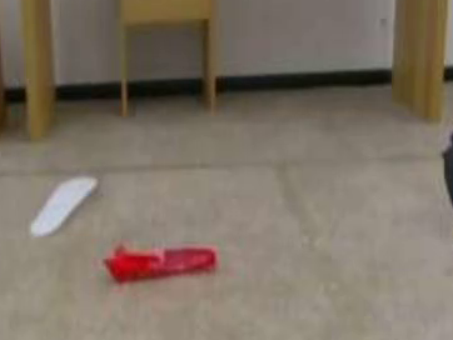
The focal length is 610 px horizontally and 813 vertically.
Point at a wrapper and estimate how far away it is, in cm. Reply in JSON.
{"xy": [162, 263], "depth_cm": 125.2}
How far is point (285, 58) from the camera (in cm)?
242.7
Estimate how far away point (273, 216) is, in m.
1.47
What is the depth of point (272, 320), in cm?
111.1
